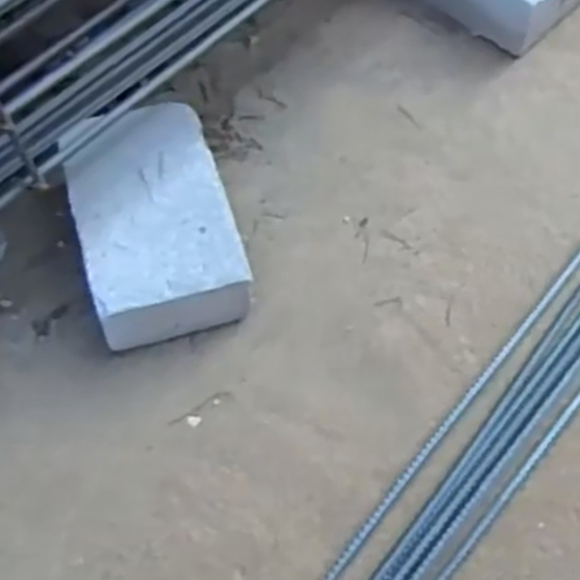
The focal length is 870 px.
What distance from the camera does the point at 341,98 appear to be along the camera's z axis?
2.925ft

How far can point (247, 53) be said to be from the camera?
3.020 feet

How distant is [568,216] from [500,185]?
0.239 ft

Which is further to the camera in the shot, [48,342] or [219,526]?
[48,342]

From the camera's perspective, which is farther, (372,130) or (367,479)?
(372,130)

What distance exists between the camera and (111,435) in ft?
2.322

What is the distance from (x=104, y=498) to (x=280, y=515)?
0.440ft

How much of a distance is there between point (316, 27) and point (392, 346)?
0.389 m

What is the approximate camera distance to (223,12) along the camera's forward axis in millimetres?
733

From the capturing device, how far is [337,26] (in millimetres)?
939

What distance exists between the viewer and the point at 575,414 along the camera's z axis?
0.714m

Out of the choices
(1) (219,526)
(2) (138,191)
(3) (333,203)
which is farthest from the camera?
(3) (333,203)

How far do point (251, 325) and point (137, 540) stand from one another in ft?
0.650

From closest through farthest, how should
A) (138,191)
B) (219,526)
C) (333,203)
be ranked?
(219,526) < (138,191) < (333,203)

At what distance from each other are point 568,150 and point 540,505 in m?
0.368

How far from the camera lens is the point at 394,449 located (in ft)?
2.326

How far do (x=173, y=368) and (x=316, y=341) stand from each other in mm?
123

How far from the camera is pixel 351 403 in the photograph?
72.8 centimetres

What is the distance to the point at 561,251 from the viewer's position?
31.35 inches

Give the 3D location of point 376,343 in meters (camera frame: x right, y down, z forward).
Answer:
(0.076, 0.046, 0.756)

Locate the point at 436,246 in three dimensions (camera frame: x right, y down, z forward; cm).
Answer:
(13.8, -4.1, 80.1)

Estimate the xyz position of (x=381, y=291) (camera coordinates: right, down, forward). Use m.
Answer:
(0.084, 0.001, 0.779)

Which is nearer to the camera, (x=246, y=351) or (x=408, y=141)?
(x=246, y=351)
